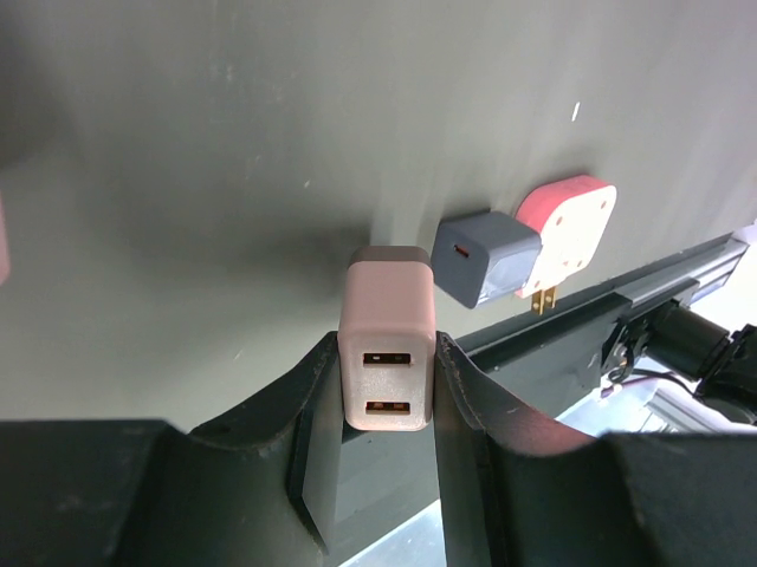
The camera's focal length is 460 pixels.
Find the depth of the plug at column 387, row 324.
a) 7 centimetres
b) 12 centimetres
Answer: b
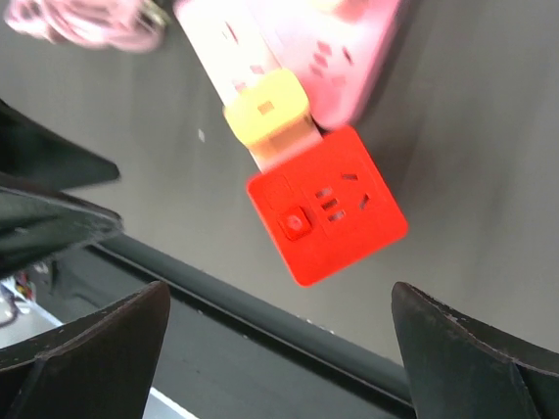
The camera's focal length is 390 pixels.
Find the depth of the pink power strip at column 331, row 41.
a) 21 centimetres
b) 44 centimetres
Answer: a
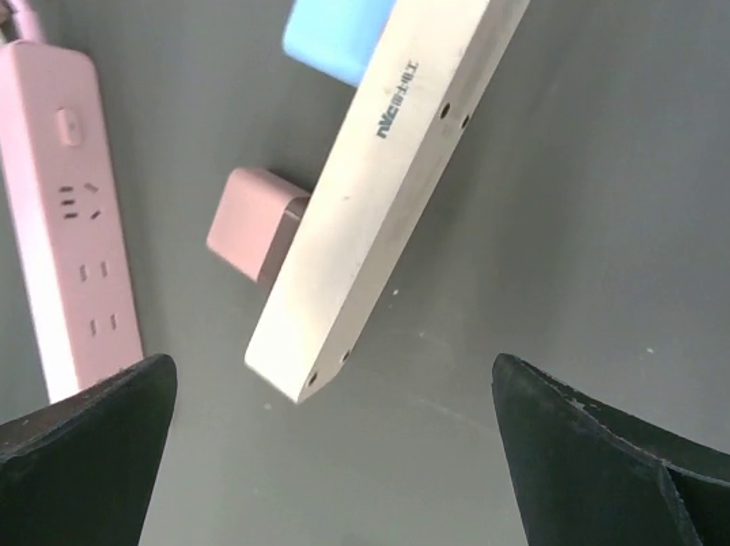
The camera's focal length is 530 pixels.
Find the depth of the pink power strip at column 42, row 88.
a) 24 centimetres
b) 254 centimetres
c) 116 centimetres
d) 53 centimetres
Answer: a
